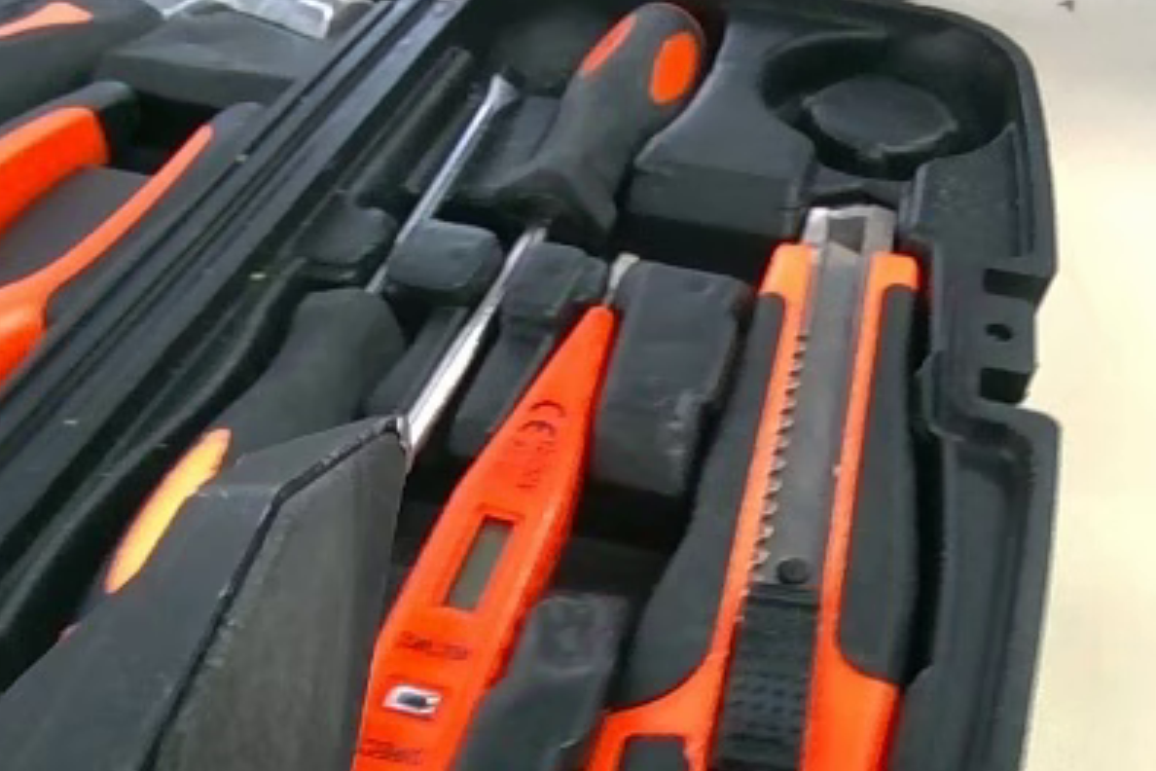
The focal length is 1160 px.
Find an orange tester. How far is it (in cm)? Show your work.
Location: (486, 605)
Edge pixels: (409, 567), (523, 619)
Span in the image = √((523 − 409)² + (619 − 567)²) = 125 px
True span ≈ 1.9 cm
Depth = focal length × true span / span in the image = 1160 × 1.9 / 125 = 17.6 cm
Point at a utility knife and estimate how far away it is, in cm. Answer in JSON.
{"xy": [789, 547], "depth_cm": 17.1}
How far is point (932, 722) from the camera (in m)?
0.150
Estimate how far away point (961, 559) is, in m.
0.170
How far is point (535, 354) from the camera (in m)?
0.202
